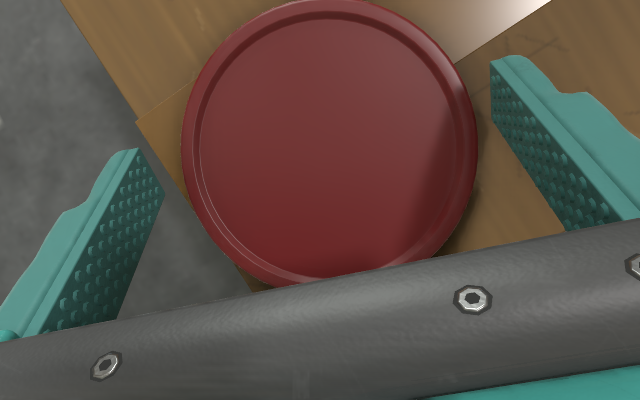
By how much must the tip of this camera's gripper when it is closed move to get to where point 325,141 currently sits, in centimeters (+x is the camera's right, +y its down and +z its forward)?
(0.4, 0.1, 1.3)

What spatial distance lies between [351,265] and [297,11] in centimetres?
8.9

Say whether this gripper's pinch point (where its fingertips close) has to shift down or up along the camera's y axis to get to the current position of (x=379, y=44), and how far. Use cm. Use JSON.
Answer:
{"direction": "up", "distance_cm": 3.1}

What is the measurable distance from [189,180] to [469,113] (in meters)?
0.100

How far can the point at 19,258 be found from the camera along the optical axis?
0.325 meters

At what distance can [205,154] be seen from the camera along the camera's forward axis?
0.556 feet

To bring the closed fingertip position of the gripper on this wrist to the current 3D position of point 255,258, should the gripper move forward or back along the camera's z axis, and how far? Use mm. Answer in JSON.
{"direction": "forward", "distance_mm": 21}

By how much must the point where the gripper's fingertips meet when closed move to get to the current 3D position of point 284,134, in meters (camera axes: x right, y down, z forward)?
(-0.010, -0.001, 0.014)

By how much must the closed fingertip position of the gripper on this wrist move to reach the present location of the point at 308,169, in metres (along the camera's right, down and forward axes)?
(-0.002, 0.011, 0.015)

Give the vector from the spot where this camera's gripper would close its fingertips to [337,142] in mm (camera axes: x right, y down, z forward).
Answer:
(8, 2, 13)

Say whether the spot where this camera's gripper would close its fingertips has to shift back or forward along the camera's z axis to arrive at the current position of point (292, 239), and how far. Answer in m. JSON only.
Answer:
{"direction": "forward", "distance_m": 0.019}

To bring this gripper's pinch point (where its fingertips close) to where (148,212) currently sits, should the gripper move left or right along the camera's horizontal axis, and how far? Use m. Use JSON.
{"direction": "left", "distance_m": 0.052}

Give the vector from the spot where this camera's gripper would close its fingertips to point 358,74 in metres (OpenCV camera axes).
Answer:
(0.015, -0.021, 0.009)

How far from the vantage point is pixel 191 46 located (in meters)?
0.173

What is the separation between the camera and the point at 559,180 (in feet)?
0.335

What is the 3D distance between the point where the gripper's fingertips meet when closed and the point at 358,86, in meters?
0.025

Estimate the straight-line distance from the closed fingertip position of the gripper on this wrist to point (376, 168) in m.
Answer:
0.027

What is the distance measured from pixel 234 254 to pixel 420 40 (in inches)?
3.86

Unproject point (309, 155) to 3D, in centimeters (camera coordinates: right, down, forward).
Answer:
(-0.4, -1.6, 16.6)

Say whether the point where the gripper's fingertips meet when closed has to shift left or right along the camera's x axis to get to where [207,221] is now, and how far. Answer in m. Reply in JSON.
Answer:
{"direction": "left", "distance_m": 0.039}
